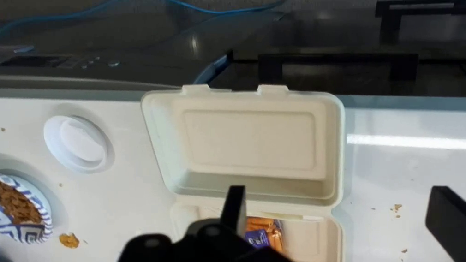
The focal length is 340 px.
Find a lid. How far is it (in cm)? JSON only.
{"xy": [257, 139], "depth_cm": 42.1}
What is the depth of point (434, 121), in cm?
35.9
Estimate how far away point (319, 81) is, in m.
0.468
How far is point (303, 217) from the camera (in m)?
0.458
